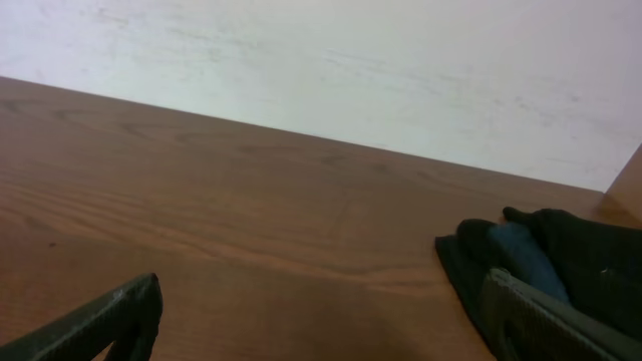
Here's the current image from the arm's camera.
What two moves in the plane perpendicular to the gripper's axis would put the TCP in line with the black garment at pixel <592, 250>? 0.314 m right, 0.157 m down
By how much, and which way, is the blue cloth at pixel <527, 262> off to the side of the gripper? 0.228 m right
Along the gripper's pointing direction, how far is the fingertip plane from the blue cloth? ~0.215 m
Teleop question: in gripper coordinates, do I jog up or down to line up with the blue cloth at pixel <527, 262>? down
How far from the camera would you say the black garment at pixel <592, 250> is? ~0.371 m
